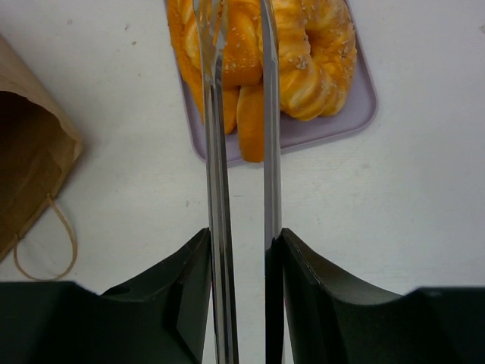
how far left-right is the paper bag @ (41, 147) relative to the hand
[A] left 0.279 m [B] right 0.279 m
[A]
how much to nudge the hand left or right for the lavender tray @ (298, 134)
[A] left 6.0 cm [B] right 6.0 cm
[B]
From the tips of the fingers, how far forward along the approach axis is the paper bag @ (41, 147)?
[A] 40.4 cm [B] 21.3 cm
[B]
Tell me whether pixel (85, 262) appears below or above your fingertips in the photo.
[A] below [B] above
[A]
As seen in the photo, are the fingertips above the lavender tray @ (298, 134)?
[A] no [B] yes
[A]
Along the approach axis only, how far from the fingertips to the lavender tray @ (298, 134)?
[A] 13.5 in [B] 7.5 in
[B]
